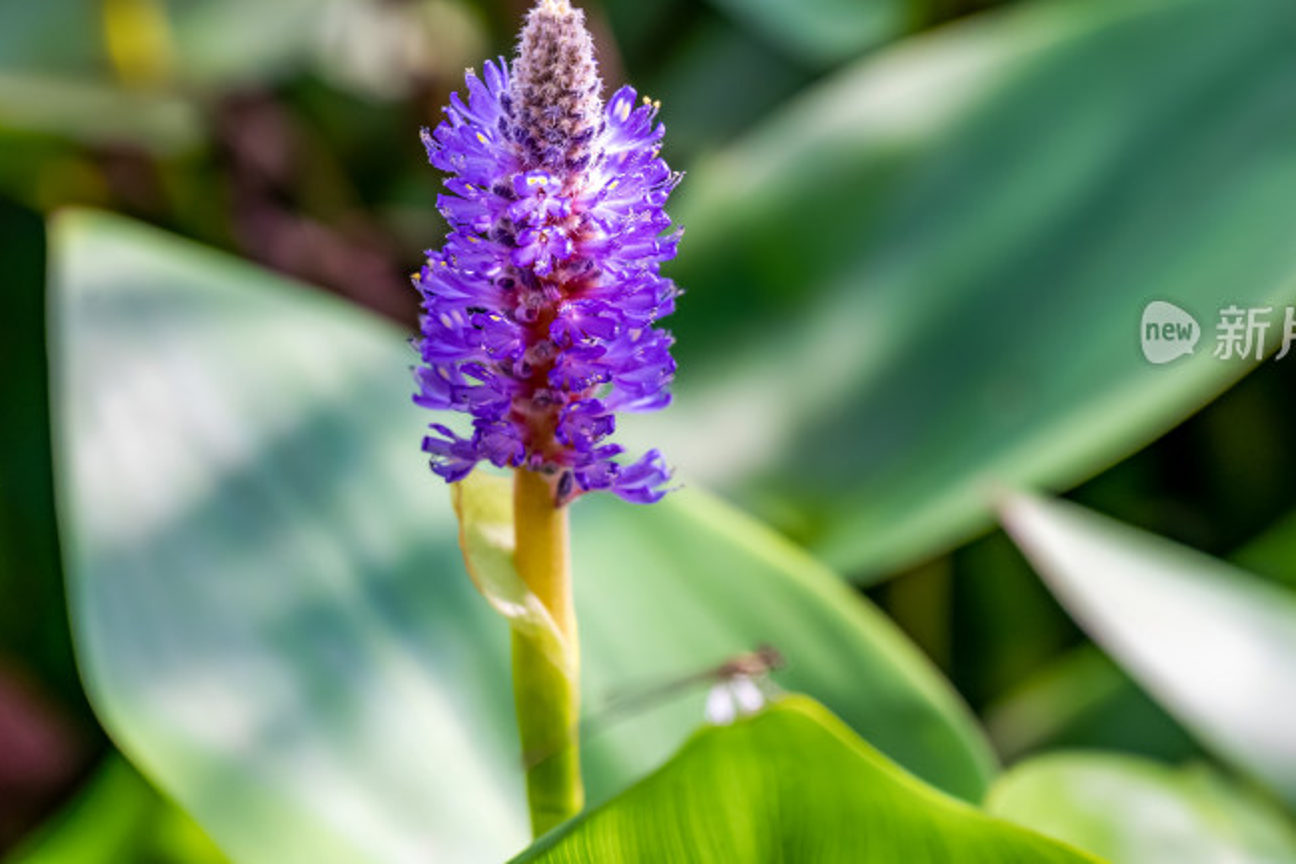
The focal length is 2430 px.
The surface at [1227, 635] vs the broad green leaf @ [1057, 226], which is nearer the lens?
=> The surface at [1227, 635].
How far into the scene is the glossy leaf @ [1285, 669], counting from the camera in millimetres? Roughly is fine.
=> 407 millimeters.
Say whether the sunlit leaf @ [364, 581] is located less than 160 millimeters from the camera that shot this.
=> Nope.
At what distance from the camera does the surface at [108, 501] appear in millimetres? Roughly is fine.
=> 381 millimeters.
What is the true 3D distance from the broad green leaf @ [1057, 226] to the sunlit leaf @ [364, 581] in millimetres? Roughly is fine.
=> 161 millimeters.
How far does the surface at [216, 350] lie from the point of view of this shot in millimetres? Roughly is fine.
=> 413 millimeters.
